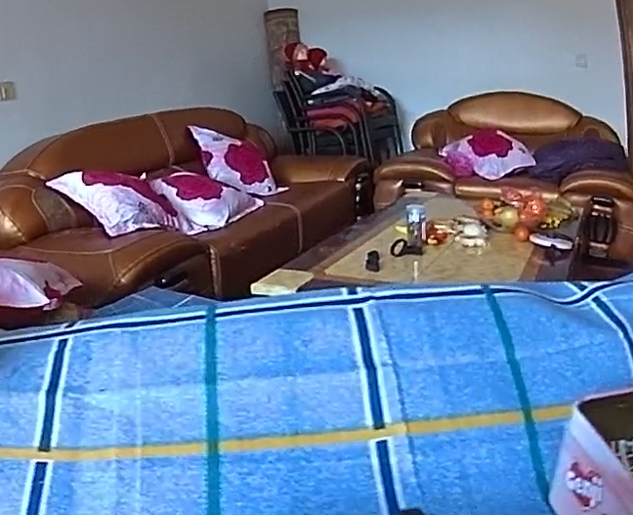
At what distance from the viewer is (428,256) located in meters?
1.691

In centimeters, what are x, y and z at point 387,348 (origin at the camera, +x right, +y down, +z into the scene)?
(3.6, 4.4, 29.8)

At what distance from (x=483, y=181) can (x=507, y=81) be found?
1188mm

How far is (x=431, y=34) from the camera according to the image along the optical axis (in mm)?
4004

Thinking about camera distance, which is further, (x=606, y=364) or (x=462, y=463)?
(x=606, y=364)

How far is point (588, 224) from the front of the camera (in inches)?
115.22

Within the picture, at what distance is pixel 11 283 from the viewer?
1207 mm

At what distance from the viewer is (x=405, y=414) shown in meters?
0.274

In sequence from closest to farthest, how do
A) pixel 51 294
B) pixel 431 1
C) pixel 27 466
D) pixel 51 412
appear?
pixel 27 466, pixel 51 412, pixel 51 294, pixel 431 1

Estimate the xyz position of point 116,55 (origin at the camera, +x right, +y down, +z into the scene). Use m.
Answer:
(-0.996, -1.109, 2.955)

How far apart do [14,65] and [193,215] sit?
110.2 cm

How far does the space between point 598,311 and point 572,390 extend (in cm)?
6.5

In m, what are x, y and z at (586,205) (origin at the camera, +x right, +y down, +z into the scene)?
(1.440, -0.305, 2.912)

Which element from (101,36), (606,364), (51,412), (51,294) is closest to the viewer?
(51,412)

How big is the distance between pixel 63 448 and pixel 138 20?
330.4 centimetres

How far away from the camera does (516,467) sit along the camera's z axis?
0.863 ft

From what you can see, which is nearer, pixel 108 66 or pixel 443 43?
pixel 108 66

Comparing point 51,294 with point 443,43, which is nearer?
point 51,294

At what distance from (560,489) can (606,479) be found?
1.58 inches

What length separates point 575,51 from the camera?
366.4 centimetres

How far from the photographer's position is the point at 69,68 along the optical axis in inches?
104.91

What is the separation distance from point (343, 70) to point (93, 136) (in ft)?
7.442

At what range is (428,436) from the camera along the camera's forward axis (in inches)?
10.54
